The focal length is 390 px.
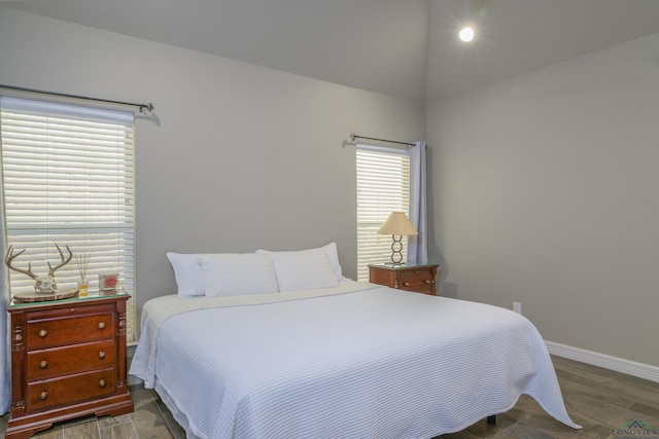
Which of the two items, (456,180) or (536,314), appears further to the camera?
(456,180)

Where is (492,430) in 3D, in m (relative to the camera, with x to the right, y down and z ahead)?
(0.94, 1.22, 2.26)

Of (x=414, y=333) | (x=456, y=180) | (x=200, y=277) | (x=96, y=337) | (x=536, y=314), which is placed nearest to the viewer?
(x=414, y=333)

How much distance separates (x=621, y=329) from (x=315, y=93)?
3415mm

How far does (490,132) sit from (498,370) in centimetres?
285

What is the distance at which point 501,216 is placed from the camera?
4.07 metres

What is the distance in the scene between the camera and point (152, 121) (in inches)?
120

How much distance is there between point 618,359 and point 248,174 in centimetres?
348

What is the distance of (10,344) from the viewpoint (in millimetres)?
2420

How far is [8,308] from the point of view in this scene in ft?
7.22

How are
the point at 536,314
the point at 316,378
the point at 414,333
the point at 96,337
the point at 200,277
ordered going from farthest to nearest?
the point at 536,314 → the point at 200,277 → the point at 96,337 → the point at 414,333 → the point at 316,378

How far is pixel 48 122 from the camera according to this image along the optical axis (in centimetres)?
270

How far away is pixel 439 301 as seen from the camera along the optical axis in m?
2.66

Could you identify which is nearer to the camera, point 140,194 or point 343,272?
point 140,194

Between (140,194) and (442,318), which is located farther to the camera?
(140,194)

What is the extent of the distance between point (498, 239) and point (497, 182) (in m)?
0.60

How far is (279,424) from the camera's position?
1.35 m

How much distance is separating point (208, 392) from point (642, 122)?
3.65 m

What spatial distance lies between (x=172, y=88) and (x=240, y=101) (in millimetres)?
573

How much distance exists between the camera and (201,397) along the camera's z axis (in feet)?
5.30

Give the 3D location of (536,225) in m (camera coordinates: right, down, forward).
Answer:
(2.00, 0.06, 3.77)

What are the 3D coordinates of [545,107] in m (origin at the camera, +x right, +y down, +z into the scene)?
(2.05, -1.07, 3.71)

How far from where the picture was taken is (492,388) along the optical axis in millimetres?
2043
